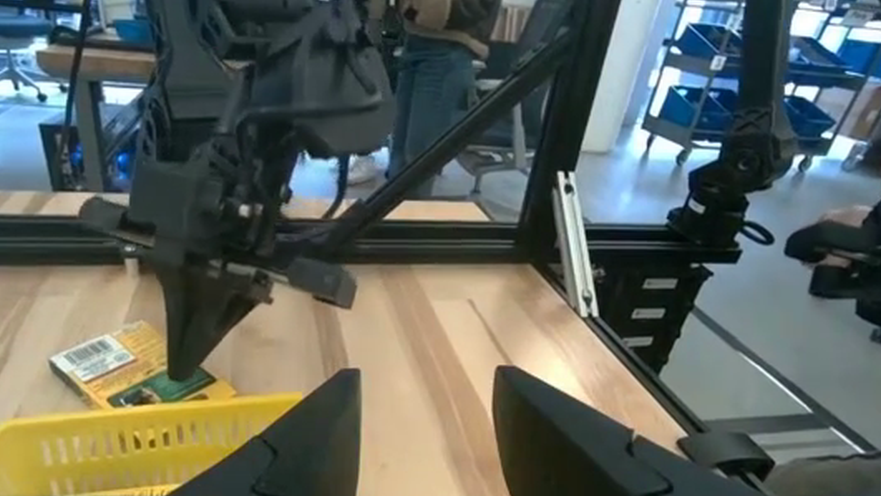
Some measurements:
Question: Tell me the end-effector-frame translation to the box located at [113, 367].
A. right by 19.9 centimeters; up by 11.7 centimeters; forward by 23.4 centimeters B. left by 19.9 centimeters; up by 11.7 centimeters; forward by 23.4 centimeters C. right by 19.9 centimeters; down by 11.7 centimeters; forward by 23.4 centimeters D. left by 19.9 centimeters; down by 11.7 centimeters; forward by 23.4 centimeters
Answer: D. left by 19.9 centimeters; down by 11.7 centimeters; forward by 23.4 centimeters

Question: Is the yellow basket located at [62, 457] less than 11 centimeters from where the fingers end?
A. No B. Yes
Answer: A. No

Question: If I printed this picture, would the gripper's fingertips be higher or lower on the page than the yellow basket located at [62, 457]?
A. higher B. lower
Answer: A. higher

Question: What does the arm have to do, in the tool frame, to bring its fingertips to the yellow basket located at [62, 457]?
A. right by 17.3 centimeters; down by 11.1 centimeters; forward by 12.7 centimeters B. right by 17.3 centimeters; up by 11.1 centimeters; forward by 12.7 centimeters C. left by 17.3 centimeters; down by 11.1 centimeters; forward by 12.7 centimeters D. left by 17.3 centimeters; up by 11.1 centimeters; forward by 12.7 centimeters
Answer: C. left by 17.3 centimeters; down by 11.1 centimeters; forward by 12.7 centimeters

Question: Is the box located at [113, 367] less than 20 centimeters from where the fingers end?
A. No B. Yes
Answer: A. No

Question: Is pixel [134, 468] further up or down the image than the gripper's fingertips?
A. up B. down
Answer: B. down

